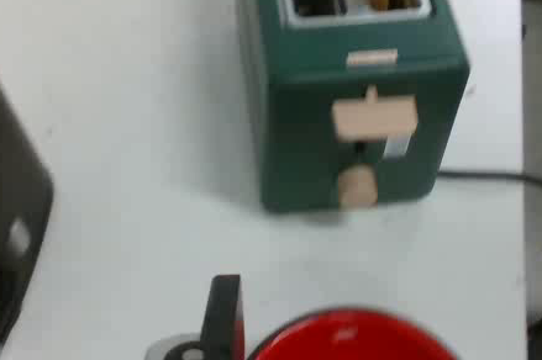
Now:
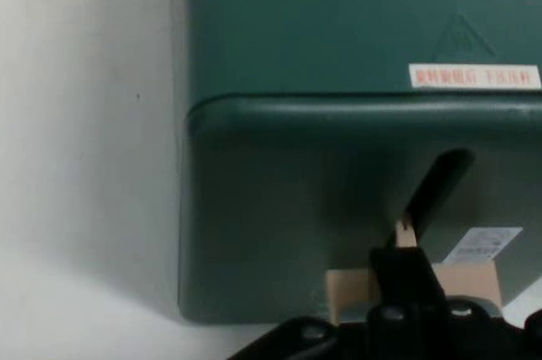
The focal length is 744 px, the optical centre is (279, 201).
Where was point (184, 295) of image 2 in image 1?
[264, 186]
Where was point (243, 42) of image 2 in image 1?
[284, 51]
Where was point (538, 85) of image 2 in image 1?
[397, 56]
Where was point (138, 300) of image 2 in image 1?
[238, 204]
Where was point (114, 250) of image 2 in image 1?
[223, 182]
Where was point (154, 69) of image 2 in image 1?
[233, 92]
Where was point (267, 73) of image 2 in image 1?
[294, 61]
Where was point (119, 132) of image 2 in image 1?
[217, 125]
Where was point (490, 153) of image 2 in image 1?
[383, 85]
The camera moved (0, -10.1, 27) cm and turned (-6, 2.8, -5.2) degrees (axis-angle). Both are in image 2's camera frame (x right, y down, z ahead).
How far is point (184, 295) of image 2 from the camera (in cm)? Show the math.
Match in image 1: (264, 186)
Lens distortion: small
With the camera's turn undone = (264, 186) rotated by (6, -2.8, 5.2) degrees = (232, 105)
Shift in y = 105 - 295 = -190 px
Pixels from centre = 105 - 201 = -96 px
Depth = (focal length * move down - pixels from centre * move ahead) / shift = (744 * (-10.1) - (-96) * 27) / (-190) = (-7514.4 - (-2592)) / (-190) = -4922.4 / (-190) = 25.9 cm
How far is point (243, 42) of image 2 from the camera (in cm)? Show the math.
Match in image 1: (284, 51)
Lens distortion: small
With the camera's turn undone = (284, 51) rotated by (6, -2.8, 5.2) degrees = (265, -33)
Shift in y = -33 - 42 = -75 px
Pixels from centre = -33 - 201 = -234 px
Depth = (focal length * move down - pixels from centre * move ahead) / shift = (744 * (-10.1) - (-234) * 27) / (-75) = (-7514.4 - (-6318)) / (-75) = -1196.4 / (-75) = 16.0 cm
